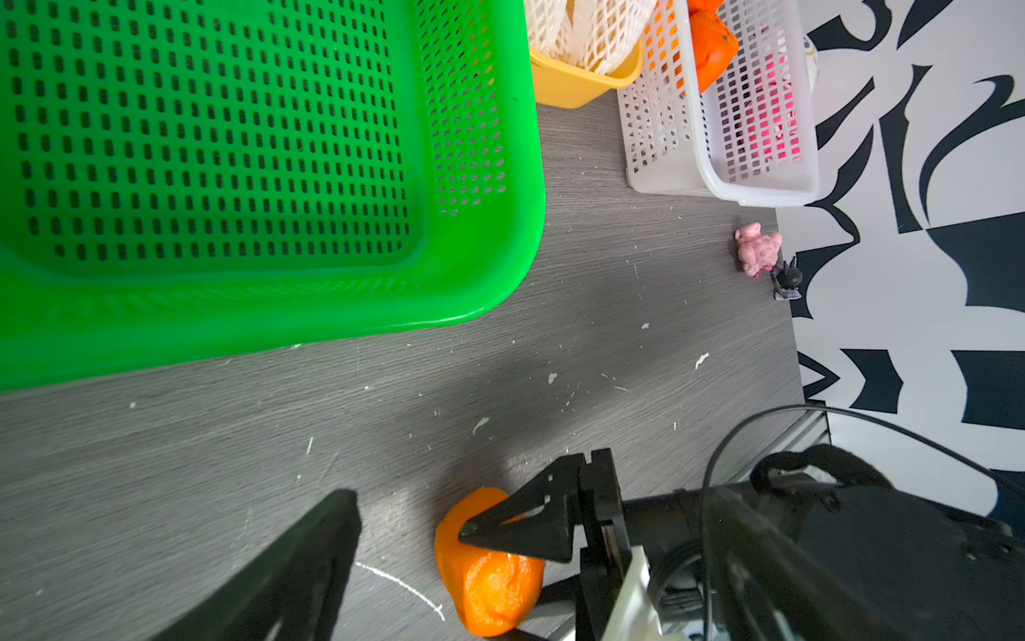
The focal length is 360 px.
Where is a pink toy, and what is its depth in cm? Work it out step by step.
Pixel: (756, 245)
Opposite edges: (756, 222), (763, 269)
Size in pixels = sqrt((763 - 756)^2 + (269 - 222)^2) = 48 px
Actual size: about 6.2 cm
Distance from the camera = focal length * actual size / size in pixels = 360 * 6.2 / 48 = 46.5 cm
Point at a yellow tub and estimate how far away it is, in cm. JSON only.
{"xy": [567, 87], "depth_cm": 29.4}
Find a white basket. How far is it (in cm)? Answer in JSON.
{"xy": [727, 143], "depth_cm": 48.0}
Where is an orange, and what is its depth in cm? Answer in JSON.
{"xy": [493, 581], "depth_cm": 20.3}
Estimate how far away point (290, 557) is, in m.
0.071
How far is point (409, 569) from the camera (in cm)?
23.7
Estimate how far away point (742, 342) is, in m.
0.504
